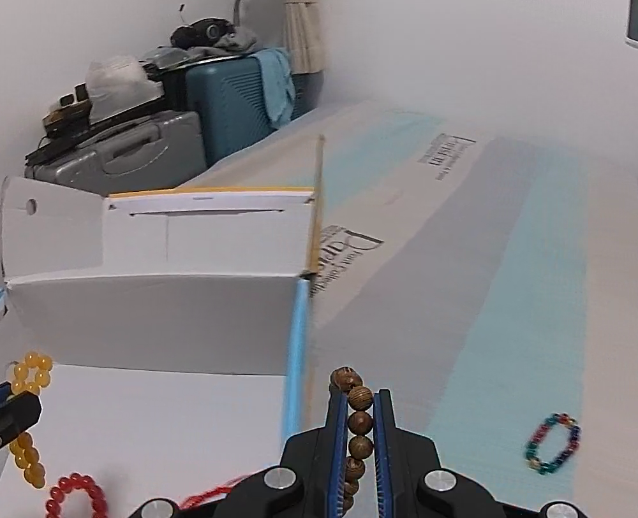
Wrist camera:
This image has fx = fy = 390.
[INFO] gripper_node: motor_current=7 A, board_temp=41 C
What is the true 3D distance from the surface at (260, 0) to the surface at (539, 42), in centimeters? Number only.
92.4

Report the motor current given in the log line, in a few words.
7 A

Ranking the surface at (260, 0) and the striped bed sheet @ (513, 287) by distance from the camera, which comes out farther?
surface at (260, 0)

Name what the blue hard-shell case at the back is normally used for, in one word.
Travel

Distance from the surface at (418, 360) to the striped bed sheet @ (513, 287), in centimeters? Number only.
21.1

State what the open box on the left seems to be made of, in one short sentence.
The open box seems to be made of cardboard.

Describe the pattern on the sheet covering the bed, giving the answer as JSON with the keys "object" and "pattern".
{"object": "bed sheet", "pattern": "wide stripes with printed lettering"}

